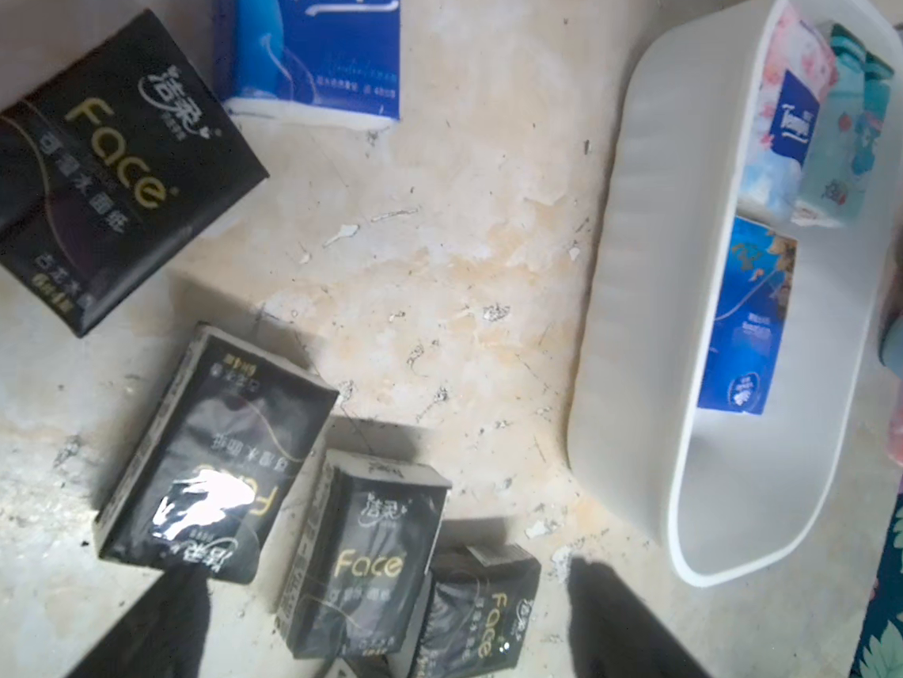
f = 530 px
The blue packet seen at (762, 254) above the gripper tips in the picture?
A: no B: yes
B: yes
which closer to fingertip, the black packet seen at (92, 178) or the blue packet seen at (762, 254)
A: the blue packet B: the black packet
B: the black packet
